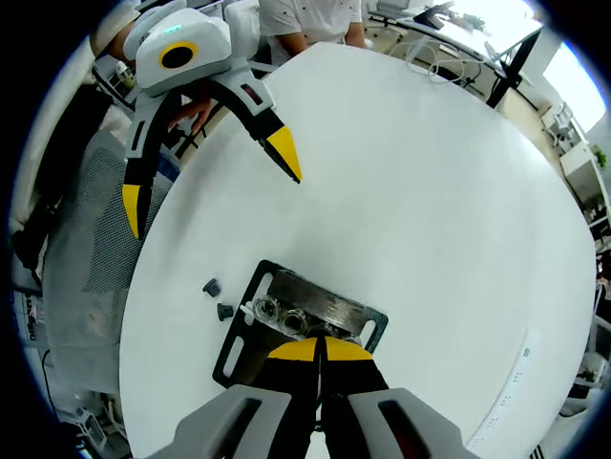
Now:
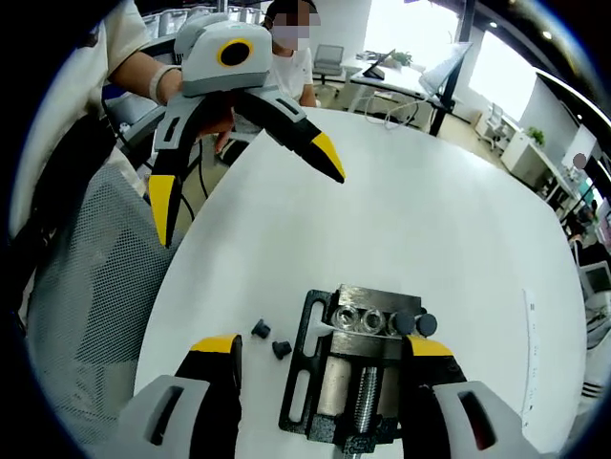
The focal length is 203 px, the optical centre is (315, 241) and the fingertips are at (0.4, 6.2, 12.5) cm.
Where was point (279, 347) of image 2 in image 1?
[221, 310]
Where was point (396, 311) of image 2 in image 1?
[329, 319]
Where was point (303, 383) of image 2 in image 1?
[237, 348]
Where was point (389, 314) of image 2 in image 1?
[319, 320]
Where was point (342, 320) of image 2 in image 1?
[264, 312]
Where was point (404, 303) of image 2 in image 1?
[346, 313]
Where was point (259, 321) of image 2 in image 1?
[210, 281]
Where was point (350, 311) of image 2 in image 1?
[273, 307]
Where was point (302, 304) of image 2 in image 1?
[252, 273]
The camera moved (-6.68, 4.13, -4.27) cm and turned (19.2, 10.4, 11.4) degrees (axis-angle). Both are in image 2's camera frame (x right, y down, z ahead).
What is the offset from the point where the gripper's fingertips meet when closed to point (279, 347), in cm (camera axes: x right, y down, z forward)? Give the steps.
In image 1: (221, 310)
Lens distortion: too large to triangulate
Estimated depth ≈ 16.6 cm
Right of the camera ≈ -3.3 cm
Down from the camera ≈ 9.8 cm
Offset = (right, down, depth) - fingertips = (-3.3, 9.8, 16.6) - (0.4, 6.2, 12.5) = (-3.7, 3.6, 4.1) cm
Between the fingers? no
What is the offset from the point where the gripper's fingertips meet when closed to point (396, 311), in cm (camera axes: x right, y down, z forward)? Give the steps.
In image 1: (329, 319)
Lens distortion: small
Corrected for the turn = (329, 319) rotated by (-19.2, -10.4, -11.4) degrees = (317, 410)
Disparity in y = 410 - 311 = 99 px
Pixels from centre = 410 - 241 = 169 px
Depth = (focal length * move down - pixels from centre * move ahead) / disparity = (203 * 4.13 - 169 * (-4.27)) / 99 = (838.39 - (-721.63)) / 99 = 1560.02 / 99 = 15.8 cm
Right of the camera ≈ 7.0 cm
Down from the camera ≈ 6.0 cm
Offset = (right, down, depth) - fingertips = (7.0, 6.0, 15.8) - (0.4, 6.2, 12.5) = (6.6, -0.2, 3.3) cm
Between the fingers? no
